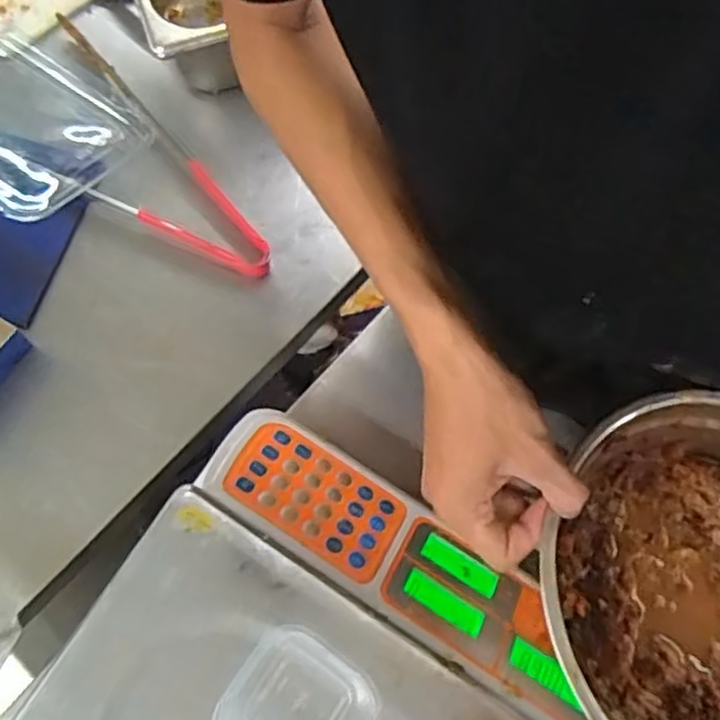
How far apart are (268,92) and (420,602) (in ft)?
1.13

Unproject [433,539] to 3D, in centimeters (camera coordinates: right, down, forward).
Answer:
(5.1, 12.6, 52.6)

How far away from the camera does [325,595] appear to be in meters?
0.46

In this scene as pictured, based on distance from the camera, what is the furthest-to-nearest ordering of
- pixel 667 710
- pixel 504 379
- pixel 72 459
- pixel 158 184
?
1. pixel 158 184
2. pixel 72 459
3. pixel 667 710
4. pixel 504 379

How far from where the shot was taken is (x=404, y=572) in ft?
1.64

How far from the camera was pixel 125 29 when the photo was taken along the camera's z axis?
70.9 cm

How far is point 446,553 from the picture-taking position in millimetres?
522

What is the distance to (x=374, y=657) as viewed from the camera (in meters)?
0.44

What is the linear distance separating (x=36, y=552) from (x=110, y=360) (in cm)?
16.7

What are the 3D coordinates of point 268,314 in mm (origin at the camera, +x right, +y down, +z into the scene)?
(-81, -41, 634)

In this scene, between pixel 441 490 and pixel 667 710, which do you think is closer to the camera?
pixel 441 490

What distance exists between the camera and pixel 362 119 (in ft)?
1.41

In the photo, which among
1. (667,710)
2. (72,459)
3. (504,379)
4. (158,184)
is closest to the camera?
(504,379)

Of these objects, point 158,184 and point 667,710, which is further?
point 158,184

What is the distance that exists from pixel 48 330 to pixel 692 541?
0.52 meters

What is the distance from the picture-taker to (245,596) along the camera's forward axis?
45.6 cm

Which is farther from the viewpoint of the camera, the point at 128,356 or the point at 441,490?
the point at 128,356

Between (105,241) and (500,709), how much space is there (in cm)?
49.0

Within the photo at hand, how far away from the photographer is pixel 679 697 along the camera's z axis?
0.47 m

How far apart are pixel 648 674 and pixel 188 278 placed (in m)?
0.46

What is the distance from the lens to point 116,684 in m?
0.44

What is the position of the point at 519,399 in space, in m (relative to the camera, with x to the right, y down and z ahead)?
(0.086, 0.021, 0.404)
